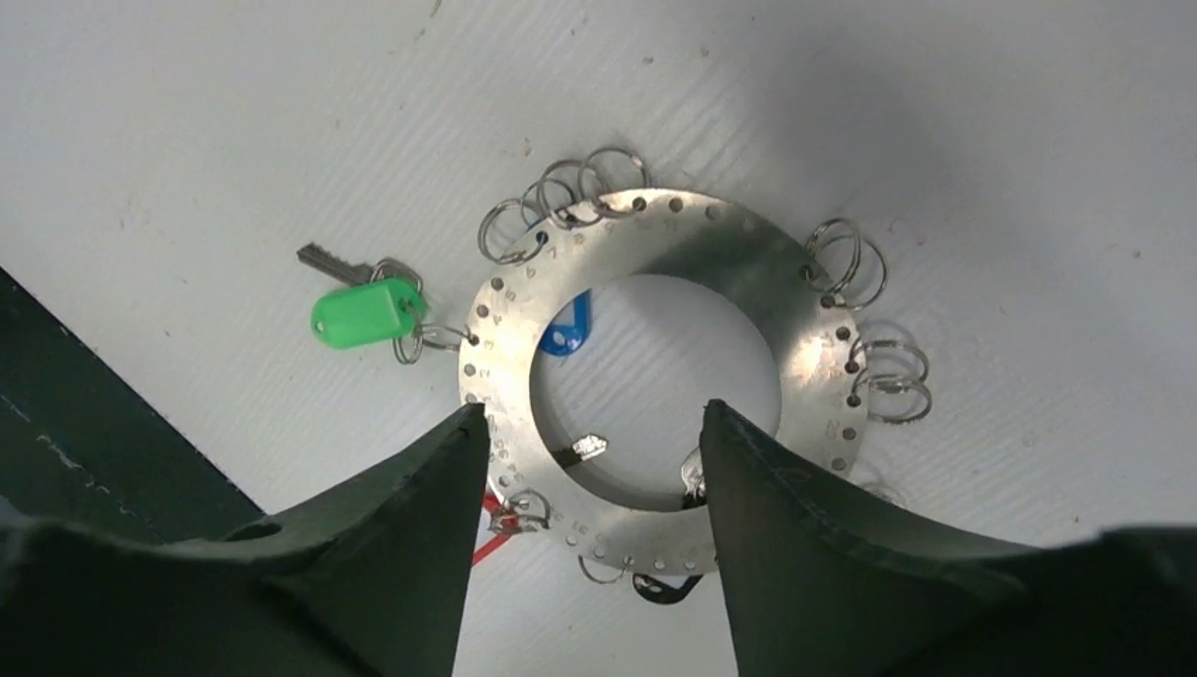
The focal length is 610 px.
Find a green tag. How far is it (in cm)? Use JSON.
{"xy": [367, 313], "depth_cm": 22.8}
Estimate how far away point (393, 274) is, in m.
0.227
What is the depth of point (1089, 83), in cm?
15.6
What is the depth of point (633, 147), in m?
0.191
